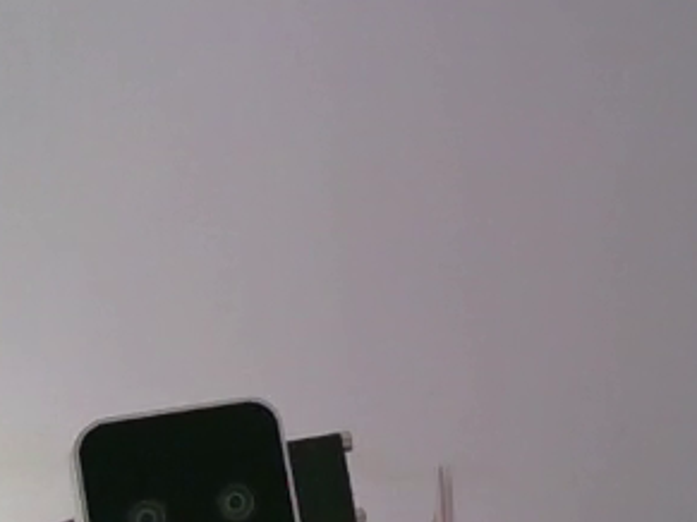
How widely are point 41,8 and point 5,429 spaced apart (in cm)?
25.8

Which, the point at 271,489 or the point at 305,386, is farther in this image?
the point at 305,386

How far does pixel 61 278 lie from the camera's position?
656 mm

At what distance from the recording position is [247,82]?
25.62 inches

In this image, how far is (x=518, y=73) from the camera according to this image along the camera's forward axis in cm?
65.3

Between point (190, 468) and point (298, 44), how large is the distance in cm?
47.1

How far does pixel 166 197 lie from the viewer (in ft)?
2.148

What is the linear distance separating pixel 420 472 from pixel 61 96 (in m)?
0.323

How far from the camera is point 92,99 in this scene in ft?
2.133

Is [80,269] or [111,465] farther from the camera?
[80,269]

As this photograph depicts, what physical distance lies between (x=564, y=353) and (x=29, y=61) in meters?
0.376

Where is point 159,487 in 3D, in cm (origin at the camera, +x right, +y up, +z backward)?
(-3.8, -4.6, -20.9)

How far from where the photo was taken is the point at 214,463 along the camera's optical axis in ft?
0.700

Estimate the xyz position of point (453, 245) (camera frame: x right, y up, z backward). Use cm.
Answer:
(6.8, 0.9, -65.9)

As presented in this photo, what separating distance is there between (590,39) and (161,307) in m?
0.317

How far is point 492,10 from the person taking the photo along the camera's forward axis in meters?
0.650

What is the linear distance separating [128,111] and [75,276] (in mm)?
106

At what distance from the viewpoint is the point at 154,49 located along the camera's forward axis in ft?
2.129

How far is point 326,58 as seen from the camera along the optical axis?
651 millimetres

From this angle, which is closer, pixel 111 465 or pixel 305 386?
pixel 111 465

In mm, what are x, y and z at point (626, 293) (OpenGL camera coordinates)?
(183, -21, -663)
